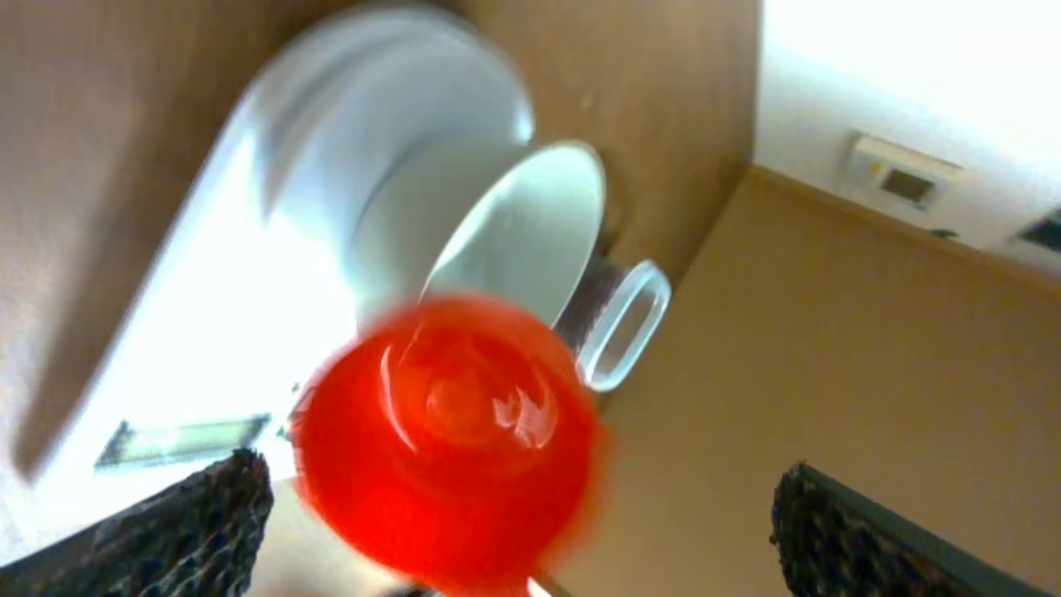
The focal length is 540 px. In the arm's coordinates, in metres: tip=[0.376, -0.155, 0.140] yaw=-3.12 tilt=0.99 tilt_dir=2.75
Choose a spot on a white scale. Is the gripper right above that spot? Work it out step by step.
White scale: at (388, 82)
Where the gripper would land: (111, 193)
Error right in the picture ≈ 0.077 m
Error up in the picture ≈ 0.016 m
Picture right, in the arm's axes = (cos(yaw), sin(yaw)) = (cos(-3.12), sin(-3.12)) = (-1.000, -0.022)
Picture up, in the arm's axes = (-sin(yaw), cos(yaw)) = (0.022, -1.000)
Move = error right · picture right + error up · picture up = 0.077 · (-1.000, -0.022) + 0.016 · (0.022, -1.000) = (-0.077, -0.018) m
Target = tip + move = (0.376, -0.155) + (-0.077, -0.018) = (0.299, -0.173) m
Length of the move = √((-0.077)² + (-0.018)²) = 0.079 m
Lined up (within 0.02 m)? 0.079 ≥ 0.02, so no
